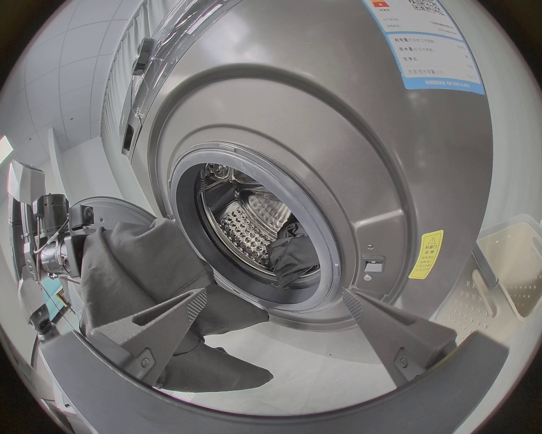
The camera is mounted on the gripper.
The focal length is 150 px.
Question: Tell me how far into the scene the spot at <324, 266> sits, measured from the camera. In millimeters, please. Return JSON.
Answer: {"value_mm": 150}

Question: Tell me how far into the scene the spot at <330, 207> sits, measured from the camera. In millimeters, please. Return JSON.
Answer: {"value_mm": 117}

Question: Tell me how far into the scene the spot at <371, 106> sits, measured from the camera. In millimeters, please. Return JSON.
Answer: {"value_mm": 62}

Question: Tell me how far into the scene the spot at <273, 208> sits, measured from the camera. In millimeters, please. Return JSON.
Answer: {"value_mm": 544}

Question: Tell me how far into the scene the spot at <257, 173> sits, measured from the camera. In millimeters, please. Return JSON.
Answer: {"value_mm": 128}

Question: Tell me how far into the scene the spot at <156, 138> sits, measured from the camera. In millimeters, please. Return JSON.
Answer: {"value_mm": 177}

